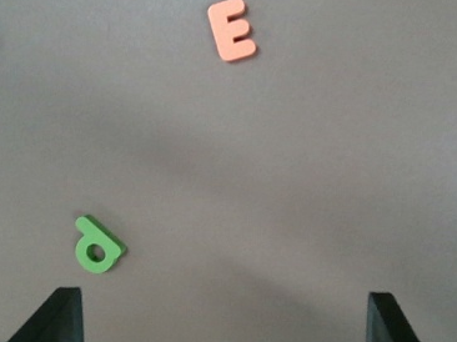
In the gripper's frame, the orange letter sits relative to its pointing line, up or down, at 10.7 centimetres up.
Measured along the approach axis, the fingertips are short of the orange letter by 11.0 centimetres.
